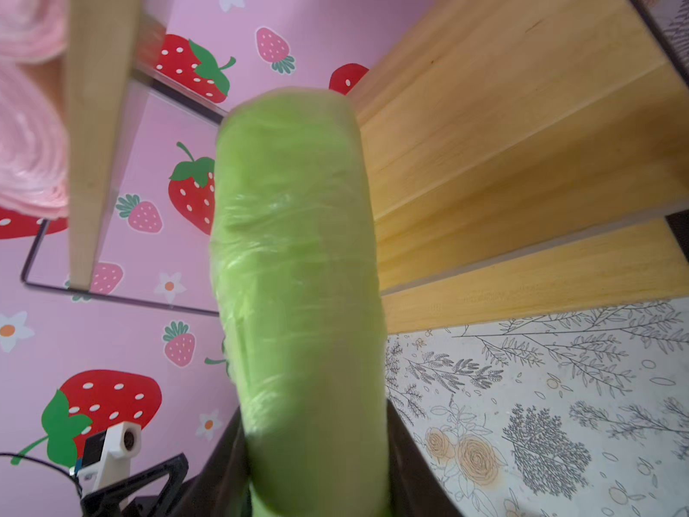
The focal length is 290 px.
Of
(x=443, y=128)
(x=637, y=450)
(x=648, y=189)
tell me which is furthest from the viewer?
(x=637, y=450)

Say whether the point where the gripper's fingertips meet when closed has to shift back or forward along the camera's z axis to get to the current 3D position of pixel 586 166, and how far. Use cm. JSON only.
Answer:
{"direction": "forward", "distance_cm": 4.8}

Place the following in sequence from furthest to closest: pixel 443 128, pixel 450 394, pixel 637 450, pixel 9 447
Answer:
1. pixel 9 447
2. pixel 450 394
3. pixel 637 450
4. pixel 443 128

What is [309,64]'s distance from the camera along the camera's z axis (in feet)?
1.870

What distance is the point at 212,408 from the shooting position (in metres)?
0.654

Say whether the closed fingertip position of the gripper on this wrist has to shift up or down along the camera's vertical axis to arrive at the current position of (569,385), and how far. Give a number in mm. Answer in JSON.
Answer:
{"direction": "down", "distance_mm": 51}

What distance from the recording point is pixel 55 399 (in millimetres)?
471

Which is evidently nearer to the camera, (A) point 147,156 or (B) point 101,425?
(B) point 101,425

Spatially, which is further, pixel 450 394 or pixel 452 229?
pixel 450 394

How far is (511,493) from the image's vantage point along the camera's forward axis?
280 millimetres

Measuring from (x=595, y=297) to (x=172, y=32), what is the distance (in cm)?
73.2

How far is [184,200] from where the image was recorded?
0.648 metres

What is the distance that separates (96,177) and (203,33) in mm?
602

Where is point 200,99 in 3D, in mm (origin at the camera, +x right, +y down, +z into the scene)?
(-353, -362, 666)

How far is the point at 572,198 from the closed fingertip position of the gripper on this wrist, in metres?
0.143

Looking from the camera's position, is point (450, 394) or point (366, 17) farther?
point (366, 17)

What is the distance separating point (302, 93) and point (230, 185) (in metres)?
0.035

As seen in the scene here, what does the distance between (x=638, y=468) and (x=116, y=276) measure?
29.57 inches

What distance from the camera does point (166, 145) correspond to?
629 millimetres

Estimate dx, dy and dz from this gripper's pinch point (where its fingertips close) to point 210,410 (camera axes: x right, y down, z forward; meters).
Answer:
(-0.305, 0.283, 0.556)

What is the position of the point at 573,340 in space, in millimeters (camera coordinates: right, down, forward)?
(195, 66, 276)

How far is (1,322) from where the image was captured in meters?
0.430

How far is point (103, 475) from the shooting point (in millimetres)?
222

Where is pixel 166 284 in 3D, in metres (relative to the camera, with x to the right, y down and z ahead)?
(-0.400, 0.054, 0.608)

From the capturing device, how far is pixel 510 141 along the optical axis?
0.567ft

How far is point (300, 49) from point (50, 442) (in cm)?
80.8

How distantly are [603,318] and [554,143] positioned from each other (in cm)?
18.3
